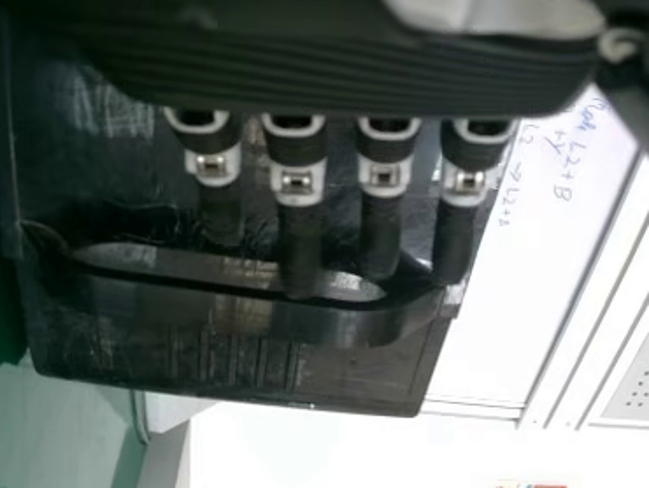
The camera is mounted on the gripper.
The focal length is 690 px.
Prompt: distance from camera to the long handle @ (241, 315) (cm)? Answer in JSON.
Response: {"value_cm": 32.3}

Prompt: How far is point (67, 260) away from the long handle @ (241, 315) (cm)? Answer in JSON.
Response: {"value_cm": 8.9}

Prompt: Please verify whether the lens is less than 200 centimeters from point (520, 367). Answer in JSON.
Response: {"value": true}

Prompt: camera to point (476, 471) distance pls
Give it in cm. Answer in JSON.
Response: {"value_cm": 113.5}

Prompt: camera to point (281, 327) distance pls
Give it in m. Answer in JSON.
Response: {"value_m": 0.326}

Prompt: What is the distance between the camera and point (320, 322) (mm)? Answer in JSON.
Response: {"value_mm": 327}

